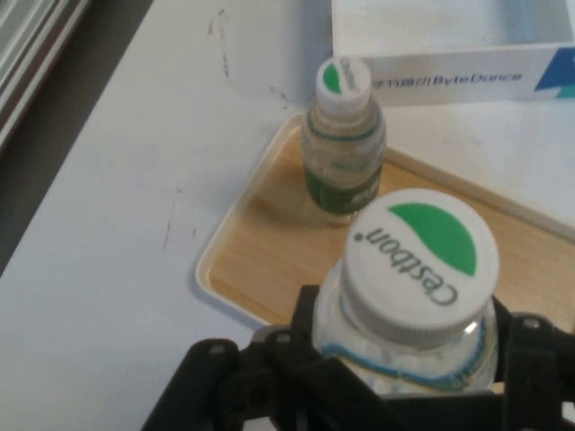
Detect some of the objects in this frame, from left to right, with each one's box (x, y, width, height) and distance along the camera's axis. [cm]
1. wooden tray: [196, 116, 379, 215]; 47.5 cm
2. white box: [332, 0, 243, 106]; 43.9 cm

